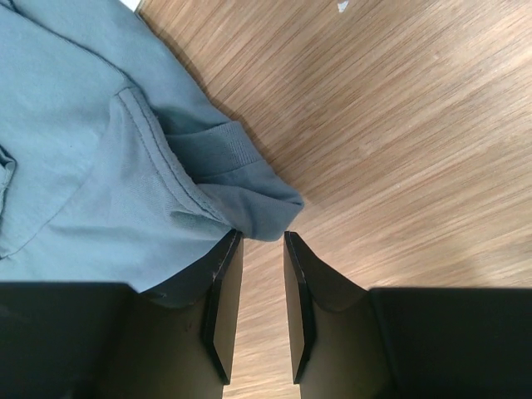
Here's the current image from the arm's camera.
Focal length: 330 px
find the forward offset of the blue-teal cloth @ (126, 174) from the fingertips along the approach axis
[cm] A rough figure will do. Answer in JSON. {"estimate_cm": 4}
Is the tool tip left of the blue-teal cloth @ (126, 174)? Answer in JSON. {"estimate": false}
